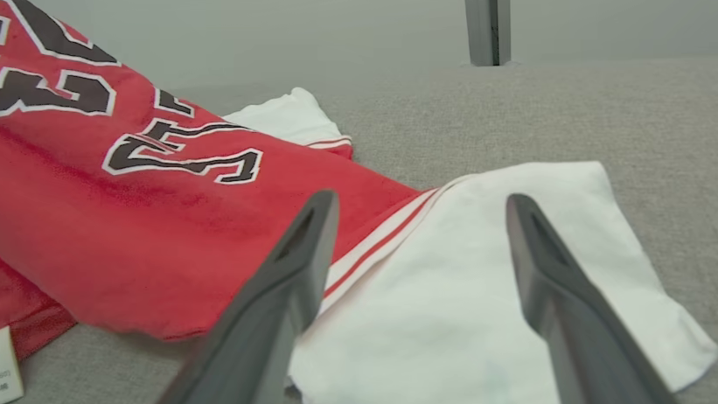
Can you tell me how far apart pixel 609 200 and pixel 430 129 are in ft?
0.46

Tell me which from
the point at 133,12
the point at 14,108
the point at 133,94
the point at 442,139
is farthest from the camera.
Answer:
the point at 133,12

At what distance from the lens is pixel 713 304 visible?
0.14m

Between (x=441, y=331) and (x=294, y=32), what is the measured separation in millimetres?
670

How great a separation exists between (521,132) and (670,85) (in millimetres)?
121

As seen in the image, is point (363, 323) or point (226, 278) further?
point (226, 278)

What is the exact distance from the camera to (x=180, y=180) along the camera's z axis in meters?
0.21

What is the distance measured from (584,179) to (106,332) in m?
0.22

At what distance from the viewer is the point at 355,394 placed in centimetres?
14.8

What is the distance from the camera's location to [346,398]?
14.8 centimetres

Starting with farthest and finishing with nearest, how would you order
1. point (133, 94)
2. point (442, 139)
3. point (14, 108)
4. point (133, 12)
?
point (133, 12) > point (442, 139) > point (133, 94) > point (14, 108)

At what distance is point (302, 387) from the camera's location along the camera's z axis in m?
0.15

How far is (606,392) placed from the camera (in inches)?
2.29

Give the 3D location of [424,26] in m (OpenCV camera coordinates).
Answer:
(0.100, -0.270, 0.638)

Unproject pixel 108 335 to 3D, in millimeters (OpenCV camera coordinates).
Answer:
(-110, 59, 210)

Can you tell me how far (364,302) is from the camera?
0.17m

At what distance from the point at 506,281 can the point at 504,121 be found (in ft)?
0.47

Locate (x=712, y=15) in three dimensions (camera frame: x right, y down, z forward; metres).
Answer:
(0.464, -0.247, 0.481)

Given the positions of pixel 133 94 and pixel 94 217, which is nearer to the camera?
pixel 94 217

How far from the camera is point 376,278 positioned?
0.17 meters

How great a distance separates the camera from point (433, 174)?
0.24 meters

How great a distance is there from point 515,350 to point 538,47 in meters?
0.57

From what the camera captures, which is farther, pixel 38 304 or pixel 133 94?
pixel 133 94
